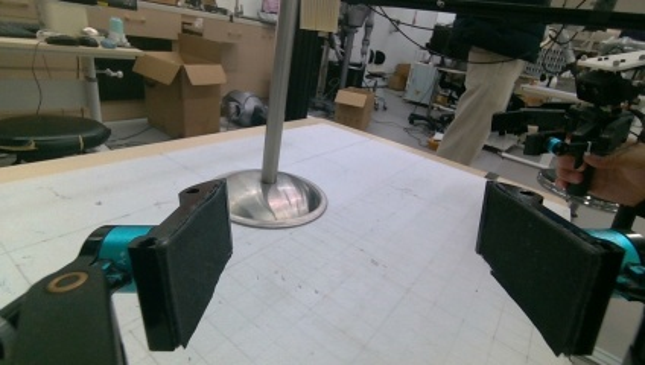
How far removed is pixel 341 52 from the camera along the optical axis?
356.1 cm

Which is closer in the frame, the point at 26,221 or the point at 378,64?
the point at 26,221

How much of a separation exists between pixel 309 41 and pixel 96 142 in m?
0.905

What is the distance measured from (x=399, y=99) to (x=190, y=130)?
3.125 meters

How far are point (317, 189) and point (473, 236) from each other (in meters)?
0.200

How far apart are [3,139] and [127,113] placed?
162.3 cm

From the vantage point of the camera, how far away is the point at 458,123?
1.436 metres

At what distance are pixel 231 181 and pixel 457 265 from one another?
27.4 cm

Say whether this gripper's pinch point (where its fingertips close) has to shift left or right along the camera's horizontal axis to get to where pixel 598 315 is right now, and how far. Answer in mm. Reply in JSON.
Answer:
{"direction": "right", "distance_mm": 45}

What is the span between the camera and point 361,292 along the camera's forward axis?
0.277 m

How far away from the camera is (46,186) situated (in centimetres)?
35.1

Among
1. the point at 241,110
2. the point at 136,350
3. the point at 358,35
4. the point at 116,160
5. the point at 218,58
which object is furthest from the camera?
the point at 358,35

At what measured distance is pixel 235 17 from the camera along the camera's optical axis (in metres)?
2.876

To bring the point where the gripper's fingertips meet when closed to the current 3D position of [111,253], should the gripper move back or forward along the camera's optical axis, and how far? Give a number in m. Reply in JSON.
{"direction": "back", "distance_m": 0.036}

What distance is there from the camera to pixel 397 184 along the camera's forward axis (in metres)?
0.502

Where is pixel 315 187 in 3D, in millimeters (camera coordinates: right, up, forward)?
(-9, -8, 438)

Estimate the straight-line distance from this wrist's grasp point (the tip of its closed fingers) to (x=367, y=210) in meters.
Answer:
0.303

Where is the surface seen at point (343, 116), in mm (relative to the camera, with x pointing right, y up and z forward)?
(190, 611, 3070)

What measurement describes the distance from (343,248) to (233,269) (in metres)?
0.109

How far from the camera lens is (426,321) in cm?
25.8

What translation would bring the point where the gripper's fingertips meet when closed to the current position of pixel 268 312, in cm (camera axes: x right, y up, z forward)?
(-4.9, -8.9, 12.9)

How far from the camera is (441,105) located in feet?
12.605

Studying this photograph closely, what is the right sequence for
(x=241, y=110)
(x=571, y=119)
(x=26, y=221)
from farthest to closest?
(x=241, y=110), (x=571, y=119), (x=26, y=221)

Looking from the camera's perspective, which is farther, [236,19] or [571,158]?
[236,19]

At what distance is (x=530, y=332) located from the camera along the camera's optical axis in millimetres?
264

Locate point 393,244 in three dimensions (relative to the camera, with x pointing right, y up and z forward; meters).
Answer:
(0.075, -0.066, 0.352)

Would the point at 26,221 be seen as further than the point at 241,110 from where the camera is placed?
No
